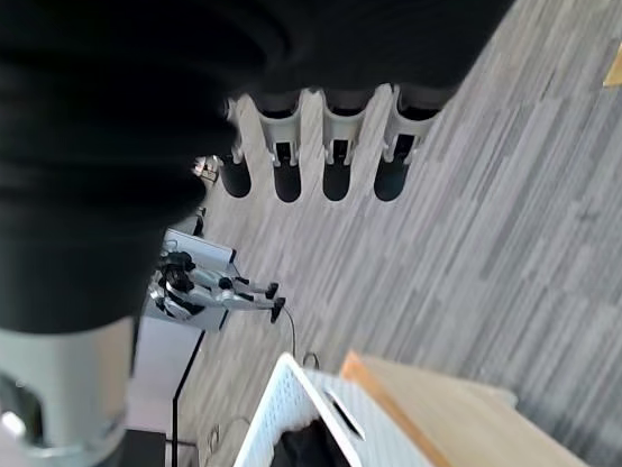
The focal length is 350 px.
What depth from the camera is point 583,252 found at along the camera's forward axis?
779 mm

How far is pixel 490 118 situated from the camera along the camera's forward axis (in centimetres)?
107.6

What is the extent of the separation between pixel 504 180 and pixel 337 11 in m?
1.05

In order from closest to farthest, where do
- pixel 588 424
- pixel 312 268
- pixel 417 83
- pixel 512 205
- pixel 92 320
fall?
1. pixel 92 320
2. pixel 417 83
3. pixel 588 424
4. pixel 512 205
5. pixel 312 268

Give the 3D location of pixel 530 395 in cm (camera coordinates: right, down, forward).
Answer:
(46.6, 34.7, 77.6)

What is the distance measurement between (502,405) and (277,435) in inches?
16.40

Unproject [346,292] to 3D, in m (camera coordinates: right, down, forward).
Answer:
(0.140, 0.236, 1.413)

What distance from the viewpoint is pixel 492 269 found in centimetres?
93.4

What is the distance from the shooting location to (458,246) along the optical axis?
3.417 ft

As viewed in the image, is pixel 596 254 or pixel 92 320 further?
pixel 596 254

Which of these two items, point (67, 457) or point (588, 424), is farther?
point (588, 424)

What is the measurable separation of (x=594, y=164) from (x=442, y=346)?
0.55m

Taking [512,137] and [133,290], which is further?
[512,137]

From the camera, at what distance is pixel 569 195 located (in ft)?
2.74

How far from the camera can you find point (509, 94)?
1.05 meters

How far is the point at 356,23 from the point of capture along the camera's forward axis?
70 mm

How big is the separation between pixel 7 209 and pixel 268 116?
106 millimetres

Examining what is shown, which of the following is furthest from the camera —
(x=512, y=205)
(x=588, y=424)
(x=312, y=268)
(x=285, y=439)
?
(x=312, y=268)

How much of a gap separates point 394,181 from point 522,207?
0.89m

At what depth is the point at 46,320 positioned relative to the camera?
0.192ft

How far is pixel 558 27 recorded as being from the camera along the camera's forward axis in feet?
3.21

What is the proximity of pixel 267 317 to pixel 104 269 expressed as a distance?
6.359 ft

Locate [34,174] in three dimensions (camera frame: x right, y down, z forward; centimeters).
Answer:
(-3.9, -0.8, 4.8)
